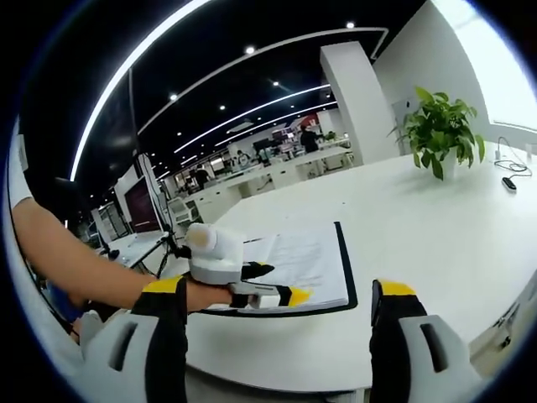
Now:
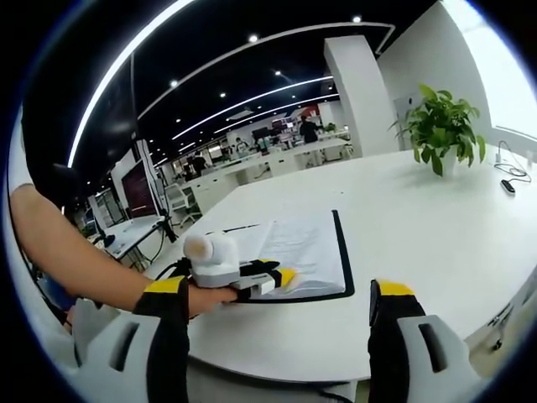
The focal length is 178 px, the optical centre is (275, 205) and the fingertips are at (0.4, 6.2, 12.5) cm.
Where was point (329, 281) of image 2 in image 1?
[333, 294]
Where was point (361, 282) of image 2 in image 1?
[364, 293]
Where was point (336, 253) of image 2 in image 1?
[339, 266]
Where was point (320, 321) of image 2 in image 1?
[324, 334]
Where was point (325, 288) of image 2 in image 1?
[329, 301]
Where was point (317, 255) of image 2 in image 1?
[321, 268]
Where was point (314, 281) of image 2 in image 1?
[318, 294]
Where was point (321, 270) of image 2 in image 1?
[325, 283]
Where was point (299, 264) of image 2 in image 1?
[304, 276]
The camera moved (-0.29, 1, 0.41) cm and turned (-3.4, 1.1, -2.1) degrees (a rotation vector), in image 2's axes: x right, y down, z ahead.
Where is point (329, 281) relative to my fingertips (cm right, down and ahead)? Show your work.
In image 1: (333, 294)
Lens distortion: too large to triangulate
Depth by eye: about 26.9 cm
Right of the camera: about 8.9 cm
Down from the camera: about 12.6 cm
Offset = (right, down, depth) - fingertips = (8.9, 12.6, 26.9) - (0.4, 6.2, 12.5) = (8.5, 6.4, 14.4) cm
Is that point where the fingertips would close? no
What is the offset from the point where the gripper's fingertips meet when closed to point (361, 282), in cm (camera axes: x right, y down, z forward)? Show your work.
In image 1: (364, 293)
Lens distortion: too large to triangulate
Depth by eye: about 25.5 cm
Right of the camera: about 14.4 cm
Down from the camera: about 12.9 cm
Offset = (right, down, depth) - fingertips = (14.4, 12.9, 25.5) - (0.4, 6.2, 12.5) = (14.0, 6.7, 13.0) cm
Is that point where the fingertips would close? no
